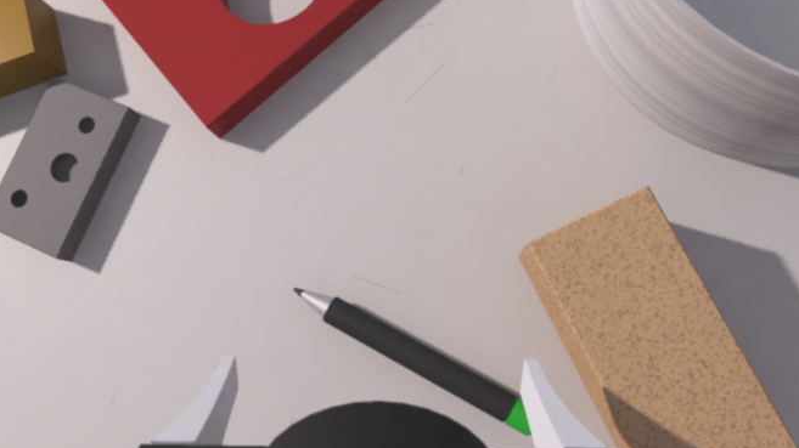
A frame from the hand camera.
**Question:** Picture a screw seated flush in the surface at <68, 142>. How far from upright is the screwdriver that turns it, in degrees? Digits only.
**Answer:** 0

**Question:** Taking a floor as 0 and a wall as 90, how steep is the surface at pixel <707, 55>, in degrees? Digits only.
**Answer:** 90

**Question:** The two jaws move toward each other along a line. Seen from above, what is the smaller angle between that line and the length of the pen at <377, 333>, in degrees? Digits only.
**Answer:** 28

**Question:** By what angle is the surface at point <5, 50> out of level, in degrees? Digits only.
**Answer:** 0

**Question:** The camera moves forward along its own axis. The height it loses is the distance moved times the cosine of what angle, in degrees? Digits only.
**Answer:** 12

